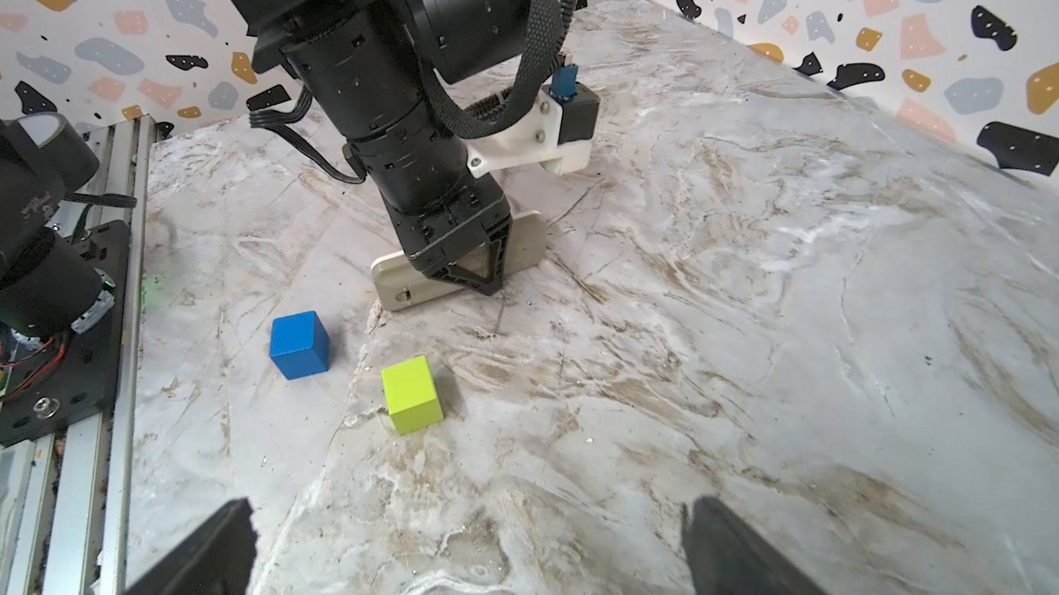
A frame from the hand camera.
On screen, is the green cube at (412, 394) positioned down or up compared with the remote at (396, 287)? Answer: Down.
what's the camera-frame offset from the remote at (396, 287) to the blue cube at (299, 345) (left/right, up/down, forward/back)? Answer: Left: 5.9 centimetres, down: 3.4 centimetres, back: 3.4 centimetres.
Given a maximum jaw aperture of 6 centimetres, is the green cube at (412, 394) narrow enough to be grasped between the jaws? Answer: Yes.
